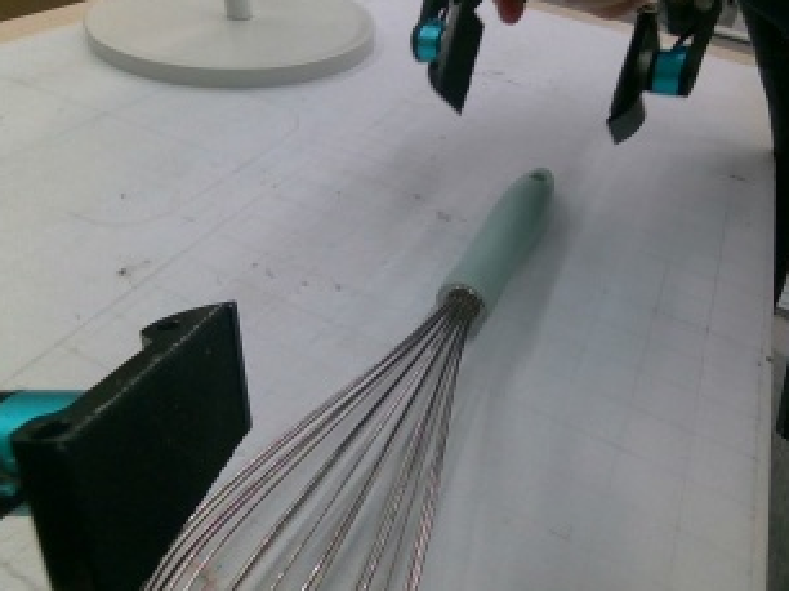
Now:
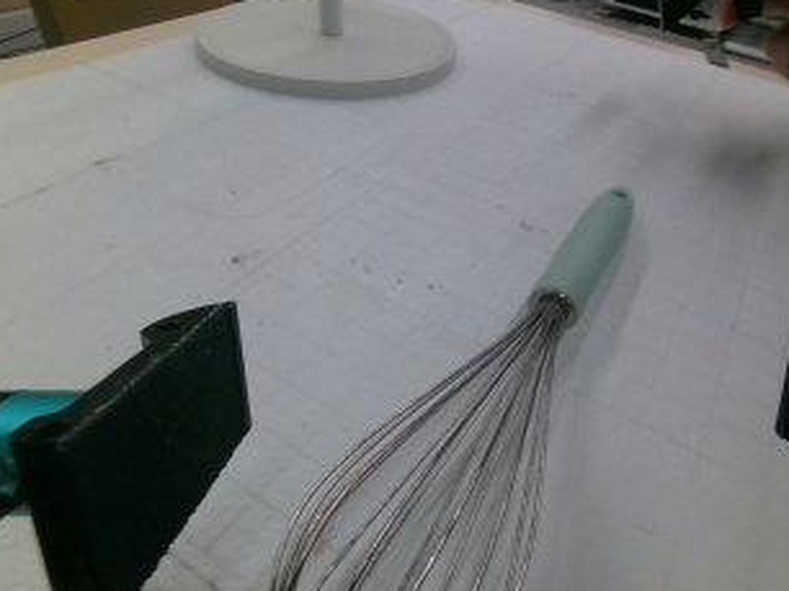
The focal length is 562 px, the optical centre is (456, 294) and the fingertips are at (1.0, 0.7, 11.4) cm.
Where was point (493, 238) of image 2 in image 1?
[408, 231]
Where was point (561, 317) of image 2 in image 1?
[471, 314]
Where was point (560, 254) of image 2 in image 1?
[474, 244]
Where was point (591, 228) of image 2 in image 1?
[507, 215]
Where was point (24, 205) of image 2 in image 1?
out of view
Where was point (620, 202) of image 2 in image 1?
[538, 185]
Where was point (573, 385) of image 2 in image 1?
[488, 384]
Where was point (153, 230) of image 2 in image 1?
[28, 244]
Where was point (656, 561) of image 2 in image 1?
[570, 568]
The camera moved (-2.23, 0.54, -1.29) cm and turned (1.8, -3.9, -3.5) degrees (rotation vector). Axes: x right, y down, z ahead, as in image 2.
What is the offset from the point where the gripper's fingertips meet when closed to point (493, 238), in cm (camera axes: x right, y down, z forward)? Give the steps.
Match in image 1: (408, 231)
Lens distortion: small
Without the rotation = (408, 231) rotated by (-1.8, 3.9, 3.5) degrees = (450, 247)
Disparity in x = 450 - 493 = -43 px
Pixels from centre = 450 - 456 = -6 px
Depth = (focal length × move right - pixels from centre × move ahead) / disparity = (562 × (-2.23) - (-6) × (-1.29)) / (-43) = (-1253.26 - 7.74) / (-43) = -1261 / (-43) = 29.3 cm
Right of the camera = (x - centre x) × depth / focal length = (493 - 456) × 29.3 / 562 = 1.9 cm
Down from the camera = (y - centre y) × depth / focal length = (238 - 294) × 29.3 / 562 = -2.9 cm
From the fingertips = (right, down, depth) - fingertips = (1.9, -2.9, 29.3) - (1.0, 0.7, 11.4) = (0.9, -3.6, 17.9) cm
Between the fingers? no
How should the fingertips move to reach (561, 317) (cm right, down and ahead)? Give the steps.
Match in image 1: (471, 314)
Lens distortion: small
Without the rotation = (471, 314) rotated by (-1.8, 3.9, 3.5) degrees = (508, 334)
Disparity in x = 508 - 561 = -53 px
Pixels from centre = 508 - 456 = 52 px
Depth = (focal length × move right - pixels from centre × move ahead) / disparity = (562 × (-2.23) - 52 × (-1.29)) / (-53) = (-1253.26 - (-67.08)) / (-53) = -1186.18 / (-53) = 22.4 cm
Right of the camera = (x - centre x) × depth / focal length = (561 - 456) × 22.4 / 562 = 4.2 cm
Down from the camera = (y - centre y) × depth / focal length = (317 - 294) × 22.4 / 562 = 0.9 cm
From the fingertips = (right, down, depth) - fingertips = (4.2, 0.9, 22.4) - (1.0, 0.7, 11.4) = (3.2, 0.2, 11.0) cm
Between the fingers? no
